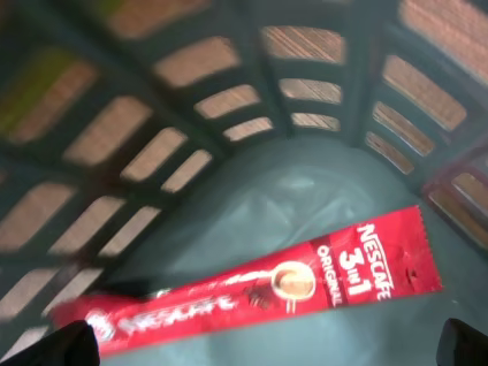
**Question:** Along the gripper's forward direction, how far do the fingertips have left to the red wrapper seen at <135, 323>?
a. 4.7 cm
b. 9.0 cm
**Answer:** a.

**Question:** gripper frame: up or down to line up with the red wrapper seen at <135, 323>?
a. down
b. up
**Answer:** a.

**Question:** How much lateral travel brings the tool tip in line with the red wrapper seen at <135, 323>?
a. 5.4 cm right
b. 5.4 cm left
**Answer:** b.

